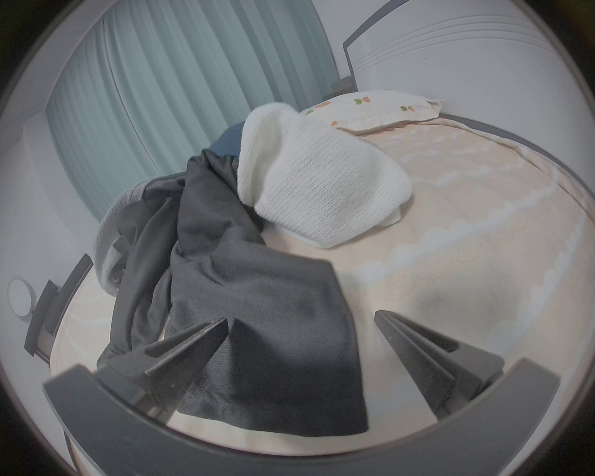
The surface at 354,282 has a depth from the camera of 9.6 centimetres.
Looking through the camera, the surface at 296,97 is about 99.3 centimetres away.
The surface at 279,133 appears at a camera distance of 9.5 centimetres.
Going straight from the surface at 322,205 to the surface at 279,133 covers 5.7 centimetres.
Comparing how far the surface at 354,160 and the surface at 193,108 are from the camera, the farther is the surface at 193,108.
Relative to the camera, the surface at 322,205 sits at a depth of 10.8 centimetres.
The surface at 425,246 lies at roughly 9.3 centimetres from the camera.
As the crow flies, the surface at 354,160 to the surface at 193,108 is 148.7 centimetres.
